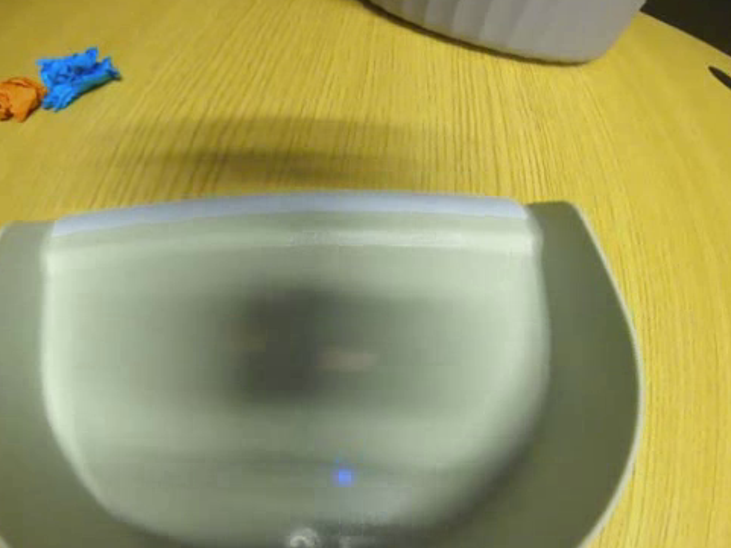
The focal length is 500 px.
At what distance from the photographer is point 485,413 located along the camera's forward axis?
0.493ft

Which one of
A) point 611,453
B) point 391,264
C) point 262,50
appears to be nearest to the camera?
point 611,453

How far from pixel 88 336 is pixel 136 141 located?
0.11 meters

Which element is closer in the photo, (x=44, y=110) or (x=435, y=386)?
(x=435, y=386)

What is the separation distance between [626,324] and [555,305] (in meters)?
0.03

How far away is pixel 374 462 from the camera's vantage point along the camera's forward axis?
0.460 ft

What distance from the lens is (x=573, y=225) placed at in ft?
0.54

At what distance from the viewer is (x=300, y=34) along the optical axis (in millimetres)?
260

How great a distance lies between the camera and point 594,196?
21.6 centimetres

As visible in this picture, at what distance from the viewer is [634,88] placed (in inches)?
11.01

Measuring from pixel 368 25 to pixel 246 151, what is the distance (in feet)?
0.48

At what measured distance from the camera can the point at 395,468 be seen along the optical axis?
0.458 feet

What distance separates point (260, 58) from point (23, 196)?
0.484ft

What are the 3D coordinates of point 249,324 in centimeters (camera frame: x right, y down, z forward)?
(-3.8, 1.8, 15.6)

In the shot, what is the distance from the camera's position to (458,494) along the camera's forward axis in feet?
0.44

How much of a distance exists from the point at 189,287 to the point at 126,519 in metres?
0.09

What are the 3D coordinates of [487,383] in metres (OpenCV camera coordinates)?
(0.041, 0.039, 0.155)

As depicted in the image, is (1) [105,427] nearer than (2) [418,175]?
Yes

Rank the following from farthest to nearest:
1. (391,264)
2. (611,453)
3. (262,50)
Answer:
(262,50) > (391,264) > (611,453)

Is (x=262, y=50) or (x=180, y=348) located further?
(x=262, y=50)

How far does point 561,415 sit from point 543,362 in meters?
0.02

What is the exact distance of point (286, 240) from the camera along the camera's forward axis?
0.17m

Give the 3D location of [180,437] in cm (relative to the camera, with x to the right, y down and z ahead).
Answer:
(-5.8, 5.7, 13.7)
